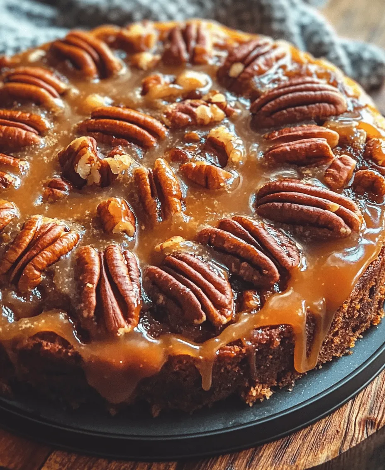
Input: Determine the distance from the whole pecan @ (x=308, y=209) to point (x=19, y=314). Report lengths in inches. Roughly is fine. Just the number.
Output: 4
Input: Is the whole pecan @ (x=308, y=209) nearer than 5 inches to the camera or not?
Output: nope
Input: Say the depth of point (x=274, y=113). Report lengths in inches. Roughly is fine. Just the number.
Output: 12
Input: How far into the scene is point (x=301, y=176), counting from the camera? Report lengths in inches. Roughly is fine. Just the number.
Output: 11
Input: is point (x=272, y=145) closer than 5 inches to the camera
Output: nope
Input: Give me the depth of point (x=19, y=314). Report lengths in inches. Roughly is fine. Just the number.
Output: 10
